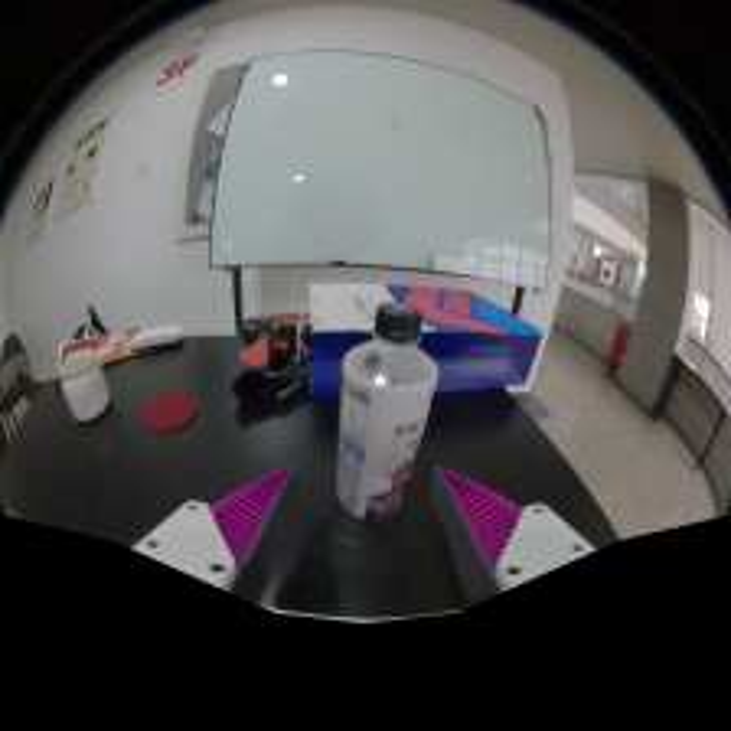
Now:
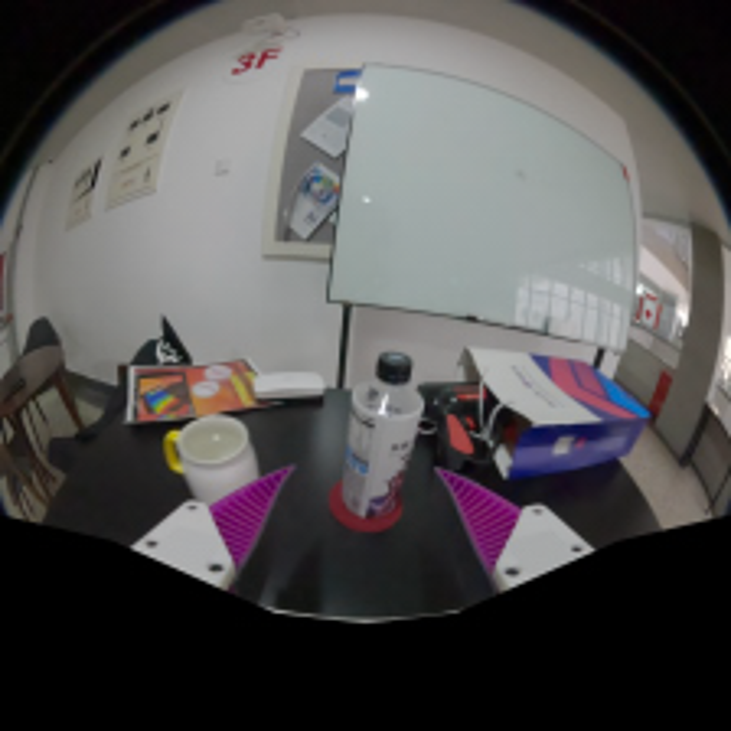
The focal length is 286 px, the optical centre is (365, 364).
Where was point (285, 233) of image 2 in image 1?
[193, 217]
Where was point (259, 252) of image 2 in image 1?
[173, 238]
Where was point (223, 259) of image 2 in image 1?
[145, 250]
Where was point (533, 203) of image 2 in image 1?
[408, 147]
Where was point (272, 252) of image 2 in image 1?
[183, 236]
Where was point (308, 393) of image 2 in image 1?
[169, 339]
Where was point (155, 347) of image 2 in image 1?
[83, 331]
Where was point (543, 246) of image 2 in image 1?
[421, 186]
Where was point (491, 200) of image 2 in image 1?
[358, 151]
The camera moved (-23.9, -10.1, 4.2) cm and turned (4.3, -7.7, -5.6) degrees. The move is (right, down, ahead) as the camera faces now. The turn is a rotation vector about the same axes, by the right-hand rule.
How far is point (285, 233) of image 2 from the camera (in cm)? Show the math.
Same point in image 1: (193, 217)
Lens distortion: too large to triangulate
Estimated depth ≈ 109.9 cm
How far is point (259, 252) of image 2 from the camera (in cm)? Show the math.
Same point in image 1: (173, 238)
Lens distortion: too large to triangulate
Estimated depth ≈ 115.3 cm
